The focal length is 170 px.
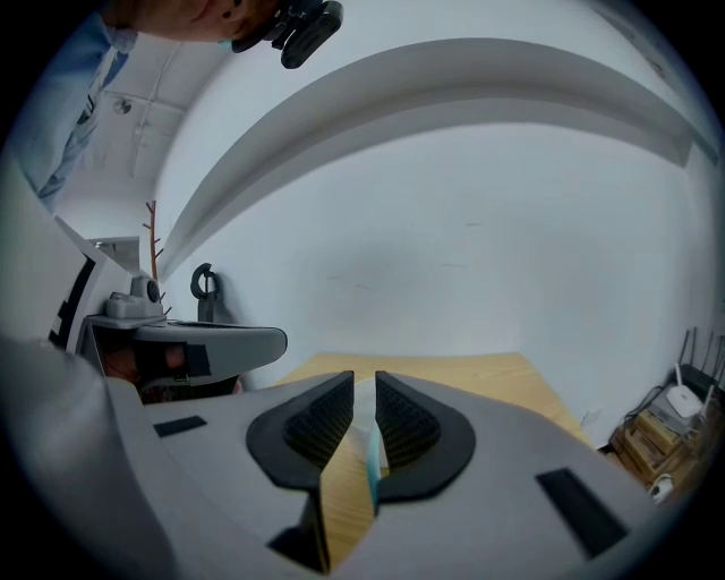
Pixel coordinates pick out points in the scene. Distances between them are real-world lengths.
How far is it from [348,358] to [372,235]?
0.36 metres

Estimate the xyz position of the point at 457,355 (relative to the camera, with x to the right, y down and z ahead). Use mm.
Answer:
(238, 172, 391)

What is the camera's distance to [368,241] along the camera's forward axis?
440 millimetres

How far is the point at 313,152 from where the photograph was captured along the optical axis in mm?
464

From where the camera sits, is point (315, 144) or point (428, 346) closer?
point (428, 346)

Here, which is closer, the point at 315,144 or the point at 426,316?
the point at 426,316

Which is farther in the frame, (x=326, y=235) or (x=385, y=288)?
(x=326, y=235)

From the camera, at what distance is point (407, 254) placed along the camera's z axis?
40.8 centimetres

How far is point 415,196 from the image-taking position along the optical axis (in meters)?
0.38

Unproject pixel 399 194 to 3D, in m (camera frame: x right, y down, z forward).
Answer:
(0.088, -0.236, 0.393)

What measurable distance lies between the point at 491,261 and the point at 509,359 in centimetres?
24.0

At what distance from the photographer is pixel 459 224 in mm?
352

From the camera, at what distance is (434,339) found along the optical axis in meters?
0.41

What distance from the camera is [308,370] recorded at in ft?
1.48

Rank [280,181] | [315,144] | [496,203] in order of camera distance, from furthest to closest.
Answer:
1. [280,181]
2. [315,144]
3. [496,203]

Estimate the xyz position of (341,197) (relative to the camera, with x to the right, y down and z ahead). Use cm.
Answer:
(-6.4, -25.8, 45.1)

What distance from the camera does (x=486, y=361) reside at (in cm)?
33.8

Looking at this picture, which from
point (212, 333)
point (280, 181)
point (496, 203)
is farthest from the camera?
point (280, 181)

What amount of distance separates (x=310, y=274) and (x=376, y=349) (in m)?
0.30

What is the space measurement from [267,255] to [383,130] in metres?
0.57

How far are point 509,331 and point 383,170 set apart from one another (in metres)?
0.52

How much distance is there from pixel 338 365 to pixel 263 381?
60.2 centimetres

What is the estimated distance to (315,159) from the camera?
46.4cm
